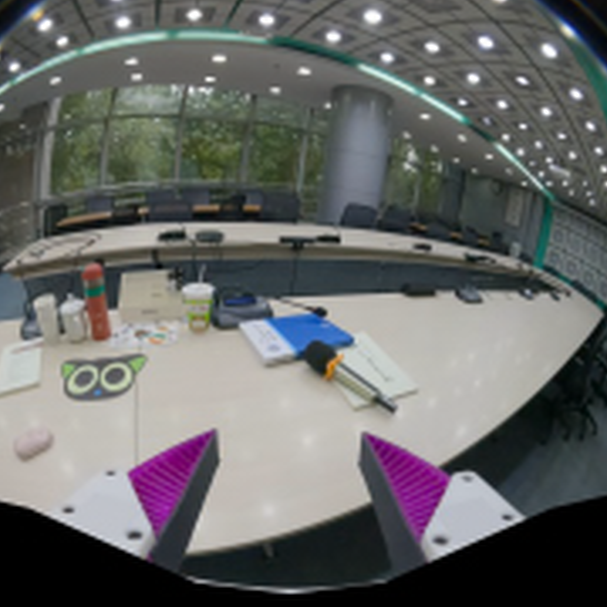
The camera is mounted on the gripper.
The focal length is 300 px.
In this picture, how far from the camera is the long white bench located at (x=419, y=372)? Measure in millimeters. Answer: Roughly 813mm.
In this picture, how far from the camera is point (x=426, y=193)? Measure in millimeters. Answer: Roughly 7900mm.
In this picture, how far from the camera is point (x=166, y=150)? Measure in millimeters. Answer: Roughly 4369mm.
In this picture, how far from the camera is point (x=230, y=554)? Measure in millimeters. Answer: Roughly 807mm.
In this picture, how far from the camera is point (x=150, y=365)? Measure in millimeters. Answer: Roughly 658mm.
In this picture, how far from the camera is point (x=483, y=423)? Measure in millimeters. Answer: Roughly 619mm.
